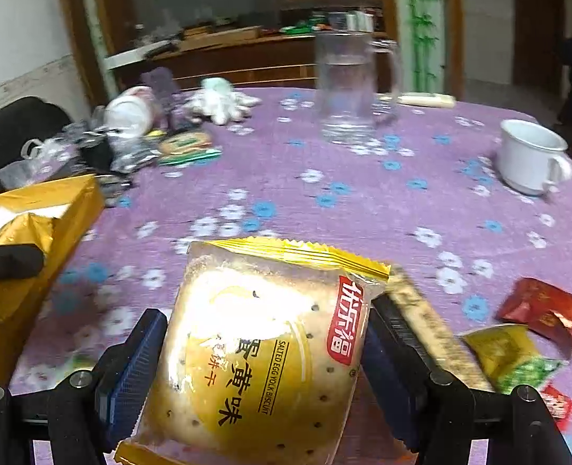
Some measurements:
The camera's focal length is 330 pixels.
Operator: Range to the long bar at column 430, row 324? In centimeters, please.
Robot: The camera is 16.6 cm from the long bar at column 430, row 324.
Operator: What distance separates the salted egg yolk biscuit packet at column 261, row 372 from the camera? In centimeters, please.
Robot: About 9.4 cm from the camera.
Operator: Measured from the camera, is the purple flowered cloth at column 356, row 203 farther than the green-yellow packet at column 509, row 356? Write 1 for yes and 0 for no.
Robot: 1
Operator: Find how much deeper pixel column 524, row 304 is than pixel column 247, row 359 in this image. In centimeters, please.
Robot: Around 7.5 cm, I think.
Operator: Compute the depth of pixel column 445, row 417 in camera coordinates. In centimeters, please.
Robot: It's 6.0 cm away.
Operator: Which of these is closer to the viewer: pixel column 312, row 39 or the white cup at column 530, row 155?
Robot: The white cup at column 530, row 155 sits closer.
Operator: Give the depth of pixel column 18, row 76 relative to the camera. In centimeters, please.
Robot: Pixel column 18, row 76 sits about 110.2 cm away.
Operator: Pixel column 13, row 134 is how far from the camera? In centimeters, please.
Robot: Maybe 98.8 cm.
